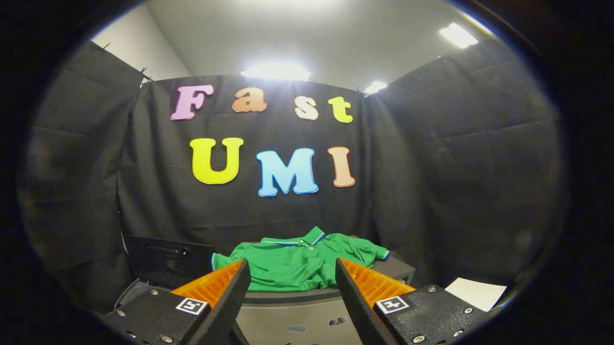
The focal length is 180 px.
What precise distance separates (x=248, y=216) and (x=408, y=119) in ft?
4.256

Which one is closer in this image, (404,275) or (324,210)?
(404,275)

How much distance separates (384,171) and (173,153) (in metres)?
1.370

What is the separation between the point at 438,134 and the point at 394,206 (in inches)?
23.87

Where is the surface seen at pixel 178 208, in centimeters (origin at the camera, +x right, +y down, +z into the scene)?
(-72.9, 22.3, 84.4)

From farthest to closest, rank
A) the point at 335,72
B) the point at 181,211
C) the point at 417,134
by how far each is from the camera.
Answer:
the point at 335,72
the point at 417,134
the point at 181,211

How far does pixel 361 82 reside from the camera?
3.212m

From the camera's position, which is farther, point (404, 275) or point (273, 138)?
point (273, 138)

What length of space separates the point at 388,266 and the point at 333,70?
11.262ft

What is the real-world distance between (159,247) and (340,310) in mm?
563

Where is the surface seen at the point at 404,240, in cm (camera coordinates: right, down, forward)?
(61.9, 46.9, 95.5)

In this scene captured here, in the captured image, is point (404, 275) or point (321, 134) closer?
point (404, 275)

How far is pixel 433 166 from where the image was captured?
922 millimetres

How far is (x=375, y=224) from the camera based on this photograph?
115.4 centimetres

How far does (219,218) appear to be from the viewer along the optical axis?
3.081ft

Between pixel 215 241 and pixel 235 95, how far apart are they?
1.103 m

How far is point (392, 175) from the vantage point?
3.752ft

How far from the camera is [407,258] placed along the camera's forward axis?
2.954ft

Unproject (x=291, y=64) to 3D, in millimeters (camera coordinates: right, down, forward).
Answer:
(-225, -2092, 2584)

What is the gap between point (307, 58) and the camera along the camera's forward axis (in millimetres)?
2426

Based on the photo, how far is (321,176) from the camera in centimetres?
115.8

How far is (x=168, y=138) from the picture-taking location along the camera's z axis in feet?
2.842

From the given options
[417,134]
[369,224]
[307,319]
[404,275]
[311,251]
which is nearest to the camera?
[307,319]
